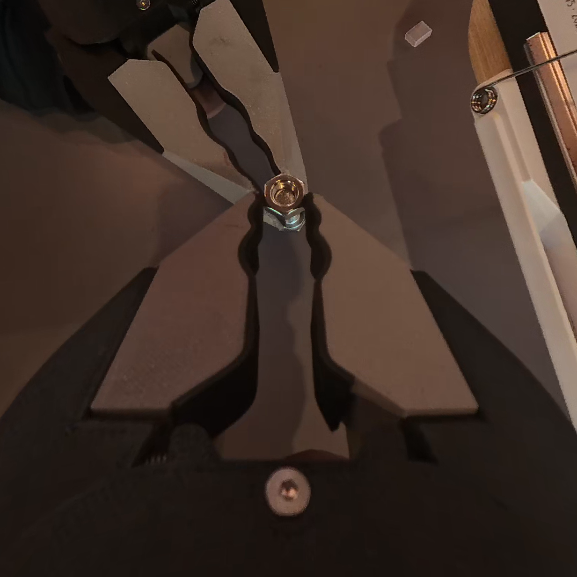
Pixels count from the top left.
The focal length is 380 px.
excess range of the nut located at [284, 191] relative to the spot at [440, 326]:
6.6 cm
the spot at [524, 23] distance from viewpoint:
14.6 cm
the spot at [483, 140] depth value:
15.6 cm
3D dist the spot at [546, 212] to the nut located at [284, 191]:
10.6 cm
